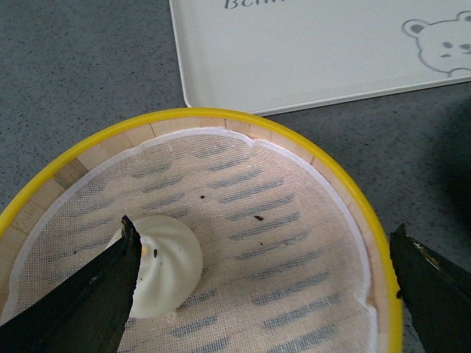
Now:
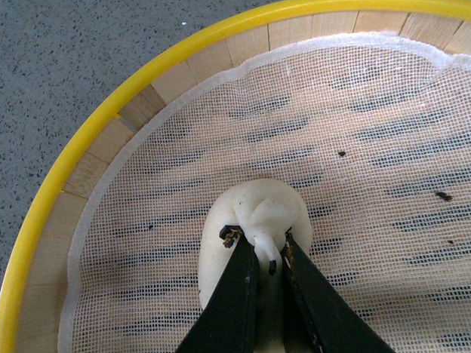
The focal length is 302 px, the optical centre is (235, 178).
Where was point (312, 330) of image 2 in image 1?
on the gripper
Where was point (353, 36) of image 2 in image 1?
[203, 129]
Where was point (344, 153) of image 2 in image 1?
[203, 196]
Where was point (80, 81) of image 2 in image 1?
[23, 155]
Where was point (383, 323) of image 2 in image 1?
[222, 296]
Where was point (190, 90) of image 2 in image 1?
[105, 161]
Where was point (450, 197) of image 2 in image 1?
[262, 218]
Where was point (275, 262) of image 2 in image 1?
moved
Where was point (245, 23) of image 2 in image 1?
[137, 123]
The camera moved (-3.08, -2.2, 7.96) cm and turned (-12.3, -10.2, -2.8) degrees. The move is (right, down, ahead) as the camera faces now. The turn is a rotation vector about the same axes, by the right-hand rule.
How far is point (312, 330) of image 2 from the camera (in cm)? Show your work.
In image 1: it moves with the camera, so can't triangulate
Depth ~ 6.6 cm
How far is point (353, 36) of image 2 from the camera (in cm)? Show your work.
In image 1: (203, 129)
Lens distortion: small
With the camera's turn undone = (203, 129) rotated by (12.3, 10.2, 2.8) degrees = (261, 59)
Disparity in x = 261 - 353 = -92 px
Pixels from centre = 261 - 235 = 26 px
Depth = (focal length * move right - pixels from centre * move ahead) / disparity = (302 * (-3.08) - 26 * 7.96) / (-92) = (-930.16 - 206.96) / (-92) = -1137.12 / (-92) = 12.4 cm
